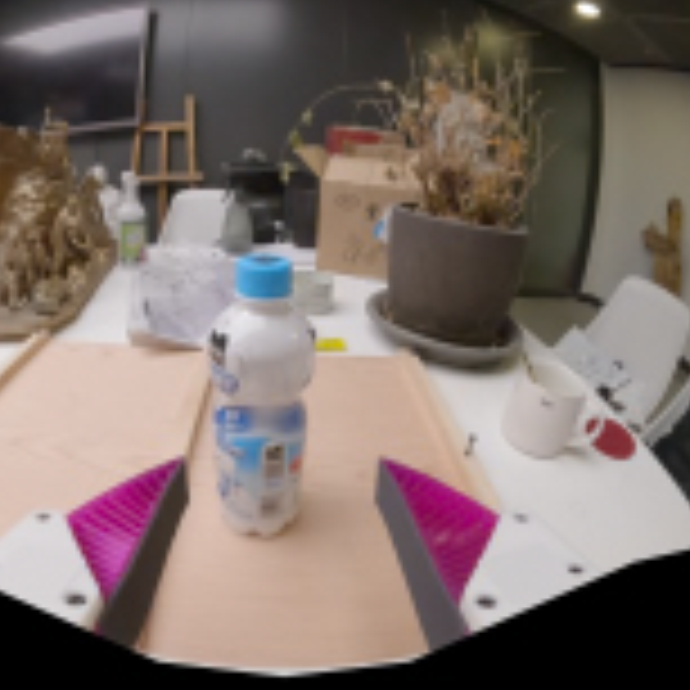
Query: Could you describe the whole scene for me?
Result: A plastic bottle with a blue cap stands on a pale wooden board between two magenta and grey gripper fingers. Around it on a white table are a potted dried plant, a white mug and a cardboard box. Behind them are white chairs, a wooden easel and a dark wall with a screen.
Query: Is the pale wooden tabletop located at (29, 448) at less than 20 centimetres from the camera? (yes/no)
Result: no
Query: What's the range from the camera to pixel (376, 65) in cm?
Result: 213.6
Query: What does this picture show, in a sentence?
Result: A gripper's two fingers are open on either side of a plastic bottle on a cluttered table in a room.
Query: distance from camera to the white mug located at (552, 403) in cm?
Result: 36.5
Query: Looking at this photo, is the cardboard box located at (358, 209) or the large dark round planter located at (453, 272) farther from where the picture was taken?
Result: cardboard box
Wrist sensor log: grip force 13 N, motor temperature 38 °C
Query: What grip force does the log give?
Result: 13 N
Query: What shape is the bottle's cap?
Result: Round, like a short cylinder
